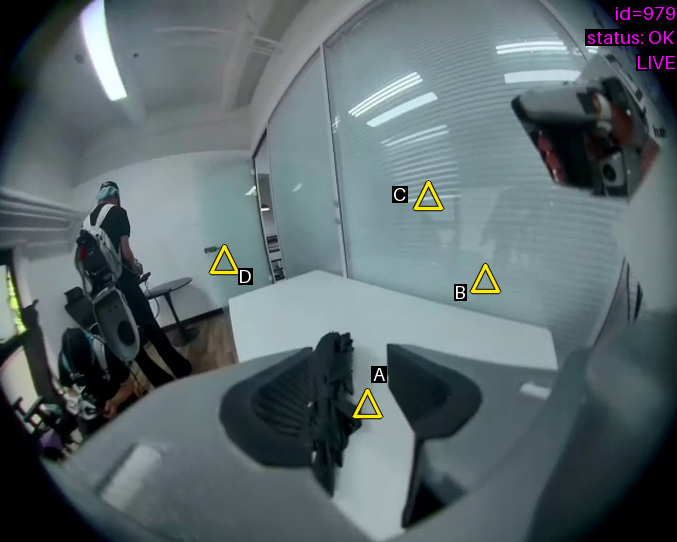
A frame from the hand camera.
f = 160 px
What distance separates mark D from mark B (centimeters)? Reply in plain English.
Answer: Mark D and mark B are 267.9 cm apart.
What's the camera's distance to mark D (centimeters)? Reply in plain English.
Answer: The image puts mark D at a depth of 200.8 cm.
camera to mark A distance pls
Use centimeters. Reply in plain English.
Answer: Relative to the camera, mark A sits at a depth of 22.4 cm.
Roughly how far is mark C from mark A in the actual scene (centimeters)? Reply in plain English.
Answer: The straight-line distance between mark C and mark A is 60.5 cm.
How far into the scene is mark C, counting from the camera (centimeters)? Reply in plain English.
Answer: Mark C has a depth from the camera of 47.9 cm.
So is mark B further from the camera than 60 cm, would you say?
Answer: No
